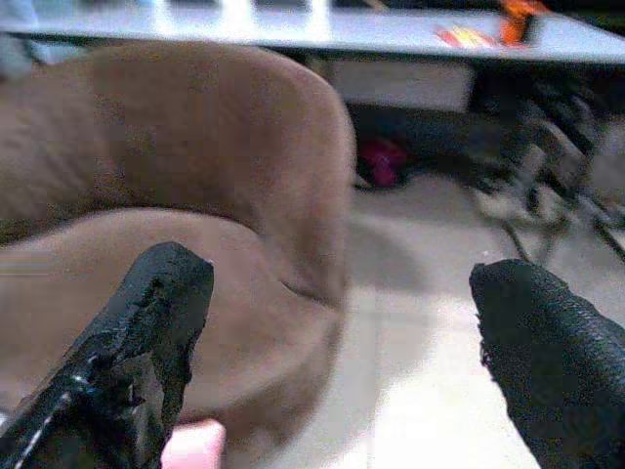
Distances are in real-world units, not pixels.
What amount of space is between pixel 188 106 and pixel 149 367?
87.9cm

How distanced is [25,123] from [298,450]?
0.902m

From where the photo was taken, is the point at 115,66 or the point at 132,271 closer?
the point at 132,271

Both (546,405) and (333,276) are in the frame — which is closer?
(546,405)

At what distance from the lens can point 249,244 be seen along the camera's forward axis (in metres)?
0.842

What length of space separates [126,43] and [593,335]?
105.7 centimetres

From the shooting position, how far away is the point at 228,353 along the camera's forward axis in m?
0.610

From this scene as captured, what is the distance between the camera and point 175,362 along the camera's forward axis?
76mm

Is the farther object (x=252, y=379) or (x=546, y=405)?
(x=252, y=379)

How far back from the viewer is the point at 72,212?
0.903 m

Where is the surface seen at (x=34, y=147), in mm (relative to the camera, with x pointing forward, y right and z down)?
(838, -594, -182)

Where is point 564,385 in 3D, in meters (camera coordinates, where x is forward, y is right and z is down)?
(0.068, 0.043, 0.026)

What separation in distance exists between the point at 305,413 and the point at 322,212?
0.387 meters

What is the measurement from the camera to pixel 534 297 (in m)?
0.077

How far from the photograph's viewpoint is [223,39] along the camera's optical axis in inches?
36.26

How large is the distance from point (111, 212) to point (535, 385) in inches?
39.81

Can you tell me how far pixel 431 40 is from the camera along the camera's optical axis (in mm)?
947

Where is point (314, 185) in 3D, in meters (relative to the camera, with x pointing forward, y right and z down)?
(0.651, 0.001, -0.078)

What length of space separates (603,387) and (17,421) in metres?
0.082

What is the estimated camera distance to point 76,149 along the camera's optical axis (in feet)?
2.867

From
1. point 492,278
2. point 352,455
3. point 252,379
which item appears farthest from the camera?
point 352,455

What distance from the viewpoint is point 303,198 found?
660 mm

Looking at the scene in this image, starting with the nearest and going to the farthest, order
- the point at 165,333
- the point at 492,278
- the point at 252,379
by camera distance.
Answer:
the point at 165,333 < the point at 492,278 < the point at 252,379
